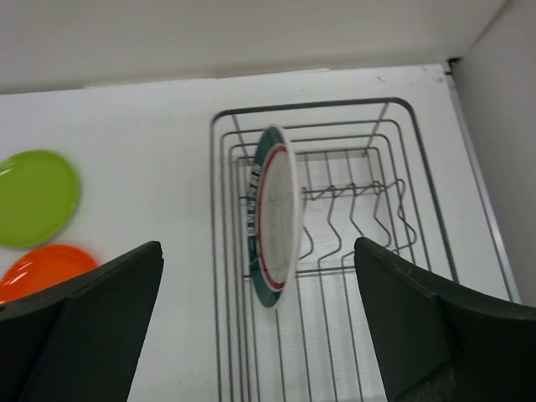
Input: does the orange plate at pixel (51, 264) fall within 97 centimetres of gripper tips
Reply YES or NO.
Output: YES
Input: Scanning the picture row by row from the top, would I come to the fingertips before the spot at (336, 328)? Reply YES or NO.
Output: YES
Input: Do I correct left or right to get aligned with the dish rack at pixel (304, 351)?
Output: right
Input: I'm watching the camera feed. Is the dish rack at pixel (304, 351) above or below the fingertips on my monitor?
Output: below
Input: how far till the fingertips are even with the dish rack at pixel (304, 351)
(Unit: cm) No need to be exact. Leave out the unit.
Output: 4
